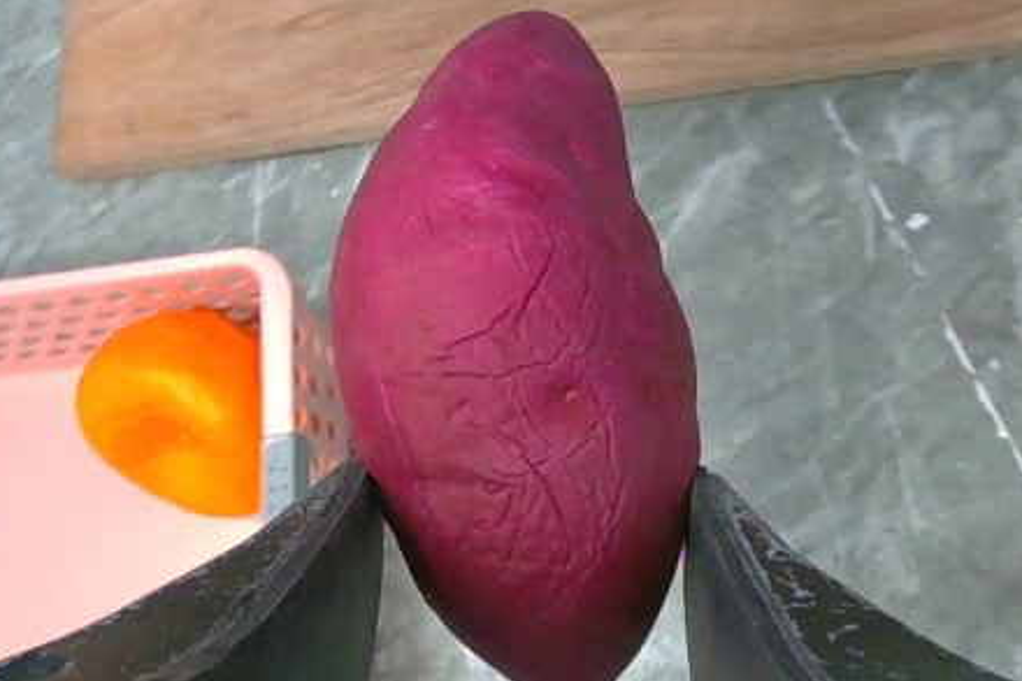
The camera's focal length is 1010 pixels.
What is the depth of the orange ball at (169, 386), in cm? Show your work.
Physical size ≈ 6.8 cm
Edge pixels: (169, 312), (169, 500)
Size in the image = 500 − 312 = 188 px
Distance from the camera = focal length × physical size / size in the image = 1010 × 6.8 / 188 = 36.5 cm
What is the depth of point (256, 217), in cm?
43.6
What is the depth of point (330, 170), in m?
0.43
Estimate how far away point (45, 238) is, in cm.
45.3
